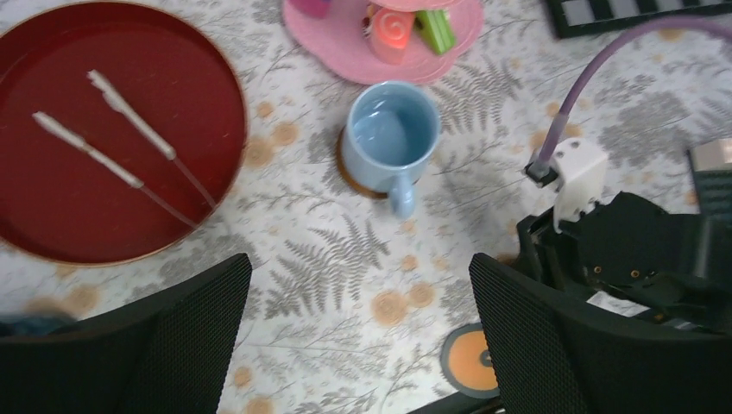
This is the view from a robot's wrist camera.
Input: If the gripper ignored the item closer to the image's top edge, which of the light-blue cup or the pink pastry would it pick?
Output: The light-blue cup
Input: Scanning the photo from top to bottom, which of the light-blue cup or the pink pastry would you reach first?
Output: The pink pastry
